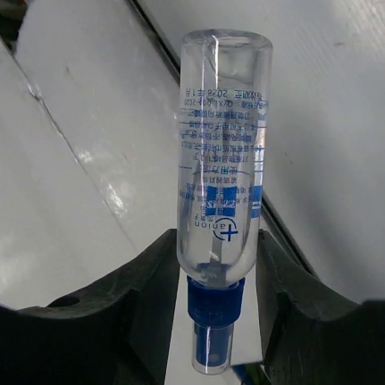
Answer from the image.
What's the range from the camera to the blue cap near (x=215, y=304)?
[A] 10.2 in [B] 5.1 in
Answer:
B
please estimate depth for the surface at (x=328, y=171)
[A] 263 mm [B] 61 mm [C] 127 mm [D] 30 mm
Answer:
A
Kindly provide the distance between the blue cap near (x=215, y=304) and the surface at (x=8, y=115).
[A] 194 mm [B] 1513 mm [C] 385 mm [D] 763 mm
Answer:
C
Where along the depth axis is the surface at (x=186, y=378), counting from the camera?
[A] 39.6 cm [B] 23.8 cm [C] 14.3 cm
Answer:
A
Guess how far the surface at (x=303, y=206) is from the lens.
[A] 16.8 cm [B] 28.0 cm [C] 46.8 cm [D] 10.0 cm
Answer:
B
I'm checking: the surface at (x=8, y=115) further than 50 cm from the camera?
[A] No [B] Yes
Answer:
A
